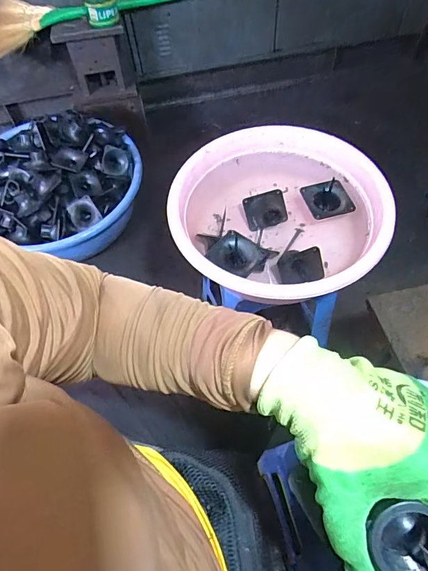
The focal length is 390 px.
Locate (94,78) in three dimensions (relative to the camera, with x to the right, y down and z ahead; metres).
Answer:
(-0.456, -0.792, 1.498)

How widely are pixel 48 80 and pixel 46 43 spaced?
0.183m

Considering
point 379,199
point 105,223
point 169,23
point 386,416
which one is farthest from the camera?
point 169,23

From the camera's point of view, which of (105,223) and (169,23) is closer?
(105,223)

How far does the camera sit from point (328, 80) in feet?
6.141

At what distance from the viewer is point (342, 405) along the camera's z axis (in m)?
0.224

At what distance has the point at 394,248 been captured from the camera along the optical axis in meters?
1.521

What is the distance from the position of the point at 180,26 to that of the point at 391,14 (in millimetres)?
943

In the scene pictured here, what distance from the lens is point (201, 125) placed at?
189.9cm

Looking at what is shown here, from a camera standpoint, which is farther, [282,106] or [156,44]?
[282,106]

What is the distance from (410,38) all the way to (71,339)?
7.139 feet

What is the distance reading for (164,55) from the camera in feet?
5.423

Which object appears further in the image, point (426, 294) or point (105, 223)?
point (105, 223)

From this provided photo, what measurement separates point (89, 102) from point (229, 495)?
62.67 inches

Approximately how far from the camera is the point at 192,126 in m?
1.894

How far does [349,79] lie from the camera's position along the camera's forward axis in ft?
6.172

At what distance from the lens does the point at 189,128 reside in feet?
6.215

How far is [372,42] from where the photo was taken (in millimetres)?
1833

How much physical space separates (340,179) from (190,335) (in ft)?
2.393

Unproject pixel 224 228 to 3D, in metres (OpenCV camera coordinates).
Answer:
(0.022, -0.125, 0.864)

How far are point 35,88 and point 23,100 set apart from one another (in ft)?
0.259

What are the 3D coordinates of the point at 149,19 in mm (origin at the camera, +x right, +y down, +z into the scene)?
(-249, -1029, 1514)

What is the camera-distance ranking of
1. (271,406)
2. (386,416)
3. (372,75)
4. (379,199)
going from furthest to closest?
(372,75)
(379,199)
(271,406)
(386,416)
